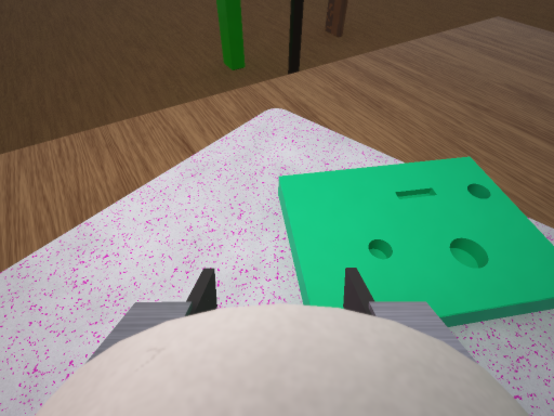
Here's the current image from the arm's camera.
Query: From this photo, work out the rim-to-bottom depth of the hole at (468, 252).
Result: 1.0 centimetres
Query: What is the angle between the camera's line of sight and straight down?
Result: 41 degrees
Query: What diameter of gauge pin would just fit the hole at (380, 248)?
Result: 1.3 centimetres
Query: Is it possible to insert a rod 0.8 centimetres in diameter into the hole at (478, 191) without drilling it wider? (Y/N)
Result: Y
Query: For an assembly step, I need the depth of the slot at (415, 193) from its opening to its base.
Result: 0.5 centimetres
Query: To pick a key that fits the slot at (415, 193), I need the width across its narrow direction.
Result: 0.6 centimetres
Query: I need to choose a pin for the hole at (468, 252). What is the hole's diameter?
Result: 1.9 centimetres
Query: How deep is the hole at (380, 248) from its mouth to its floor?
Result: 0.9 centimetres
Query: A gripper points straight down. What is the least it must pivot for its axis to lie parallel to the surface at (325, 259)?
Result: 90 degrees
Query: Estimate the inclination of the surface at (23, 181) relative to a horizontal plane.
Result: 0 degrees
